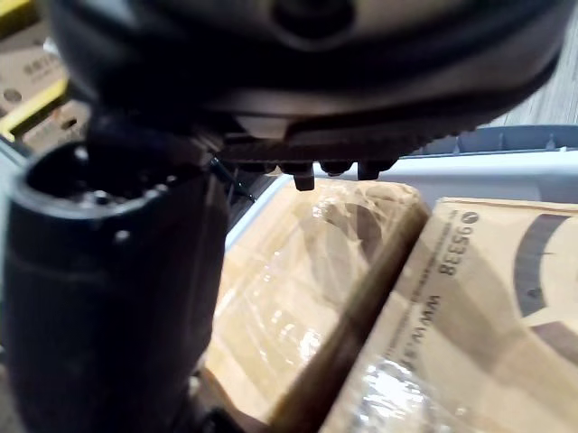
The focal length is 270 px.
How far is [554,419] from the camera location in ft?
0.32

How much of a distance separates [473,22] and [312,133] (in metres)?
0.03

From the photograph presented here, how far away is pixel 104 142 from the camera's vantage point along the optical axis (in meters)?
0.05

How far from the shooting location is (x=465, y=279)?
14.6 centimetres

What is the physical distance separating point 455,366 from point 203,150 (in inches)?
5.46

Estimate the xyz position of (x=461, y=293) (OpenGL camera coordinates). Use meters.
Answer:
(0.086, -0.037, -0.142)

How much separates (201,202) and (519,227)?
16.8 centimetres

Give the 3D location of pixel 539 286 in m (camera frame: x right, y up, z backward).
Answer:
(0.113, -0.029, -0.126)

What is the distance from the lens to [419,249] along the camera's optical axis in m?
0.17

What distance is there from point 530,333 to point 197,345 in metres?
0.14

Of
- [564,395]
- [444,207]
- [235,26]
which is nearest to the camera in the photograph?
[235,26]

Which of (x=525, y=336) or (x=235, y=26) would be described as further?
(x=525, y=336)

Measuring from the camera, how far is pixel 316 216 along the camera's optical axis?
0.695 feet

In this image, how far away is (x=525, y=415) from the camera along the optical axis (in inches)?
4.03

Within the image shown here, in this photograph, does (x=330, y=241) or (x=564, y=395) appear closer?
(x=564, y=395)

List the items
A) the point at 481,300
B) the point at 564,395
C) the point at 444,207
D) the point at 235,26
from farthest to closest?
the point at 444,207
the point at 481,300
the point at 564,395
the point at 235,26

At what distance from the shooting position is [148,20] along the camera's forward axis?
0.04 meters

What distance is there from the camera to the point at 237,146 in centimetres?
6.7

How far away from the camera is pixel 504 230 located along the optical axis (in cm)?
15.1

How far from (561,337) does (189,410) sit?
142 millimetres

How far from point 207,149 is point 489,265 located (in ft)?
0.50

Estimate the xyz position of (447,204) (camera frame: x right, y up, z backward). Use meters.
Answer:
(0.099, 0.012, -0.178)
